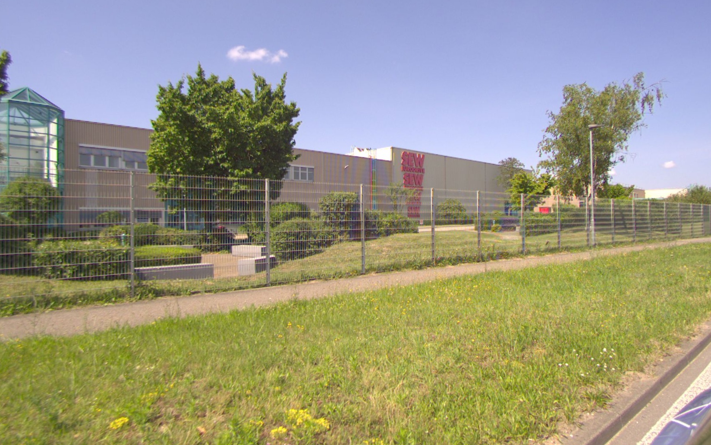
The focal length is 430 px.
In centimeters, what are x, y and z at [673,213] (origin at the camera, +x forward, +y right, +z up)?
(2429, 1751, 52)

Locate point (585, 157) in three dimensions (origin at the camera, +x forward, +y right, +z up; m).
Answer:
(23.11, 12.18, 3.30)

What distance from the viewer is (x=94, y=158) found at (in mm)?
44063

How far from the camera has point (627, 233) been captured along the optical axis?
952 inches

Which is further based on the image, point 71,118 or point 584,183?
point 71,118

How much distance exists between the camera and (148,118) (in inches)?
823

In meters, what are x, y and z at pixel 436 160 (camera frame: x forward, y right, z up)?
(76.38, 14.31, 10.51)

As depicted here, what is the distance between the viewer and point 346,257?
38.5 feet

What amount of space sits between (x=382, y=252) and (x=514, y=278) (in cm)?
437

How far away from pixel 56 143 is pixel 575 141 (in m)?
39.4

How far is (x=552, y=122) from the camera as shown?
2446 centimetres

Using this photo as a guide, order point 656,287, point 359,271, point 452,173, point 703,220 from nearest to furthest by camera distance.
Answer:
point 656,287 → point 359,271 → point 703,220 → point 452,173

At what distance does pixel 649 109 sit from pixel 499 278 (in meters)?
20.8

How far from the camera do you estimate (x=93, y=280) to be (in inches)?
324

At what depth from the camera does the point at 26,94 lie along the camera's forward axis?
32.2 m

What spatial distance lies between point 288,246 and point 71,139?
34130mm

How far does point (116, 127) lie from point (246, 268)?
34200mm

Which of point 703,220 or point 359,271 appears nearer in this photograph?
point 359,271

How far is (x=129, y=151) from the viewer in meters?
39.8

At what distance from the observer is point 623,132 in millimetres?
21453

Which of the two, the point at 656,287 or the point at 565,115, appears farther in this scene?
the point at 565,115

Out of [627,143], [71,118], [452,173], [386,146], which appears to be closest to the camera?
[627,143]

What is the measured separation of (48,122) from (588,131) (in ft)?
140
